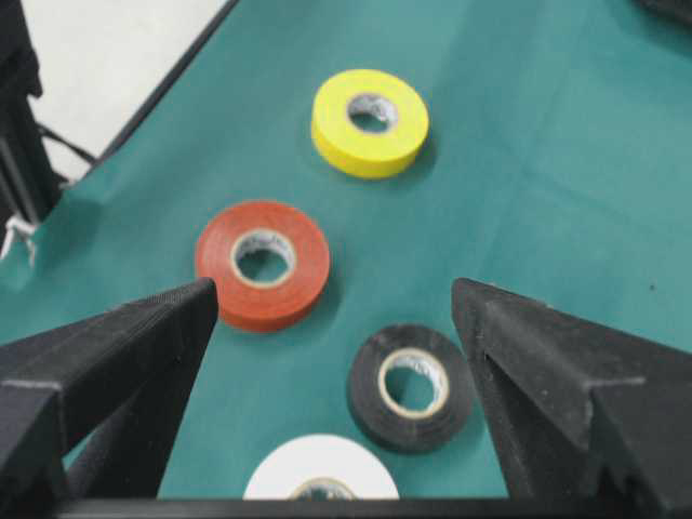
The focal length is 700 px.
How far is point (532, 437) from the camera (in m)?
0.12
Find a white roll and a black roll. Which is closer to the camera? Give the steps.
White roll: pixel (320, 476), depth ~ 33.1 cm
Black roll: pixel (410, 386), depth ~ 37.6 cm
Compare the depths: 33.1 < 37.6
Closer: white roll
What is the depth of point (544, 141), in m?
0.47
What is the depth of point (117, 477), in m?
0.12
